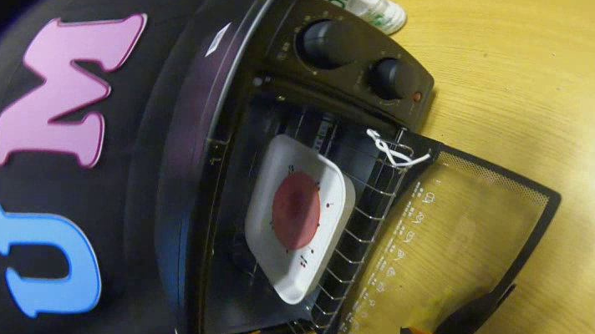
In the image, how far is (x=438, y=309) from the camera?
201 mm

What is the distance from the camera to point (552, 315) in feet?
0.378

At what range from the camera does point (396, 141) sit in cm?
23.2

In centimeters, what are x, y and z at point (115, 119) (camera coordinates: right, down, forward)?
(-37.3, -13.4, 46.7)

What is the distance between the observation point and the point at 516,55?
7.10 inches

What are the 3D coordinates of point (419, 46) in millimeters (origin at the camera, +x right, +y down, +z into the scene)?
(132, -172, 271)

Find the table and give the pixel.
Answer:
[562,120]

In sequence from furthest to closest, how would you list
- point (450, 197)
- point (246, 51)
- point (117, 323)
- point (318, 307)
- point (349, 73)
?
point (117, 323) → point (318, 307) → point (450, 197) → point (349, 73) → point (246, 51)

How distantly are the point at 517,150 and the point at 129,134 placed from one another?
2.032ft

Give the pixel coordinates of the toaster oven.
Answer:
(261, 187)

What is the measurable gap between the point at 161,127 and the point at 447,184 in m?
0.531

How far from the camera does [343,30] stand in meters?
0.146

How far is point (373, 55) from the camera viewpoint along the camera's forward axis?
17.8cm

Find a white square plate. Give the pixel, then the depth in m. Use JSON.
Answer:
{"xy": [301, 216], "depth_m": 0.248}

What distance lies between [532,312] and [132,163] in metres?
0.679

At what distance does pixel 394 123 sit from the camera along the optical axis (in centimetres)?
22.3

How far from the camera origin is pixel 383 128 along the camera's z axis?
0.224m

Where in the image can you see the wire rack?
(362, 245)

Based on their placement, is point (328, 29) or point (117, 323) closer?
point (328, 29)

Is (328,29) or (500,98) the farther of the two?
(500,98)

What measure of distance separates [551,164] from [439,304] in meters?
0.183
